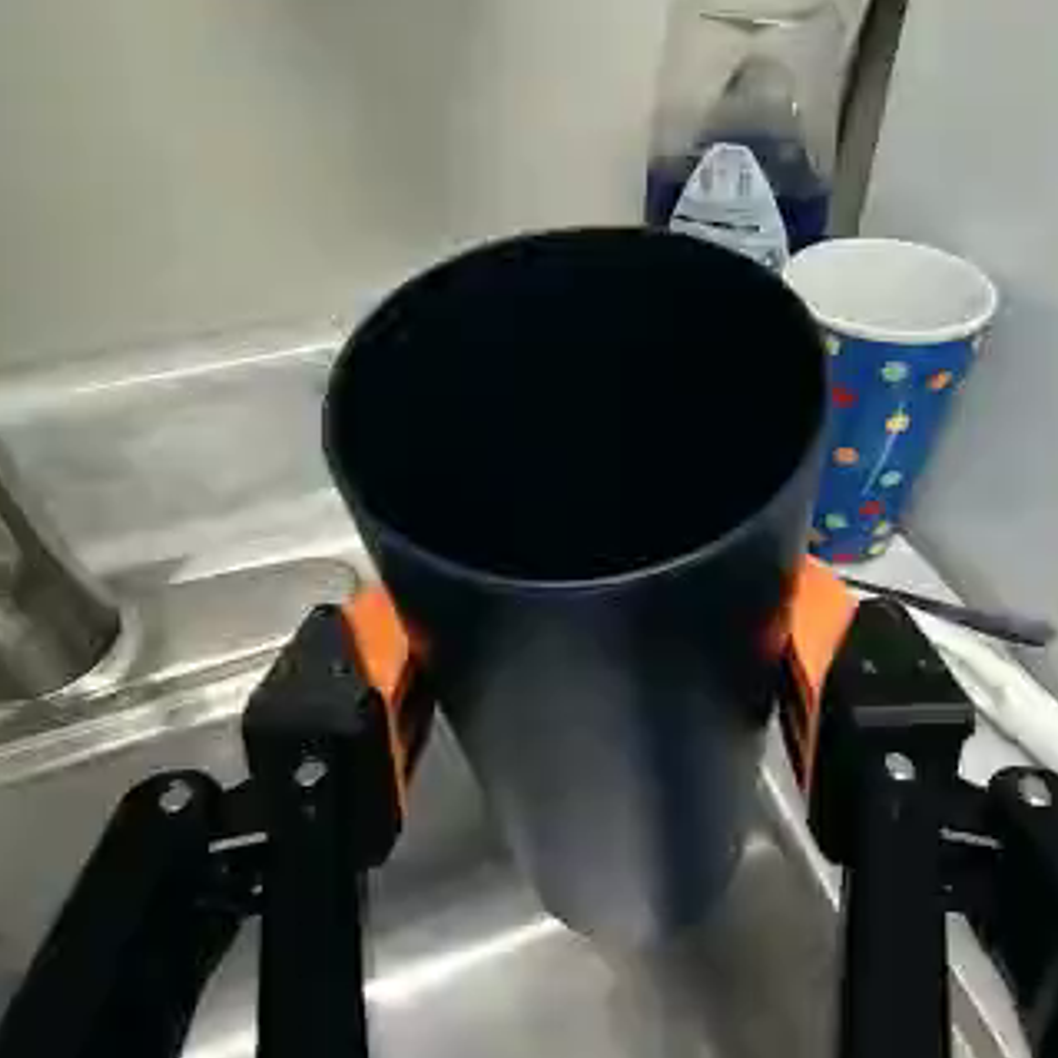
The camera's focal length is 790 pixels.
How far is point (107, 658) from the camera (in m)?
0.340
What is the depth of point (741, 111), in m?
0.351
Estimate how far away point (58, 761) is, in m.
0.322
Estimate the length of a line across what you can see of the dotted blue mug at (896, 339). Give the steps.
Physical size: about 12.0 cm
Endpoints: (888, 239), (910, 497)
Size in the image = sqrt((910 - 888)^2 + (497 - 239)^2) = 259 px
